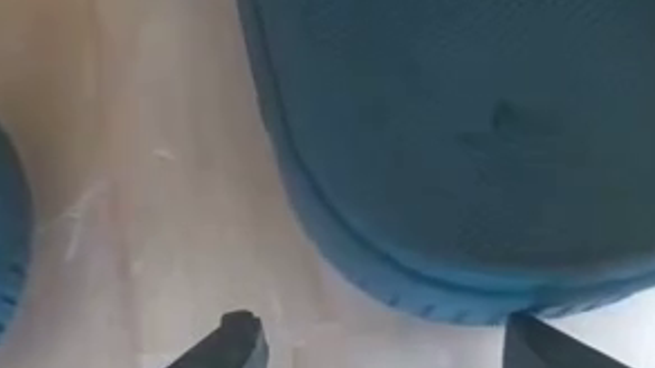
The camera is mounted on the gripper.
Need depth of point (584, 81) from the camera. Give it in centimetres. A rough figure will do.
12 cm
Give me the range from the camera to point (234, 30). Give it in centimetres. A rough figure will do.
14 cm
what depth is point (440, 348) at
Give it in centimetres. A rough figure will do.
13 cm
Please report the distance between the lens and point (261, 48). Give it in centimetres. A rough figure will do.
12 cm
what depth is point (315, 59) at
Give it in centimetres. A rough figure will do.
12 cm
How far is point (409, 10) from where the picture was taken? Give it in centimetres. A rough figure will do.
12 cm
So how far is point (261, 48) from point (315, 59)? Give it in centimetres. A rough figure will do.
1 cm
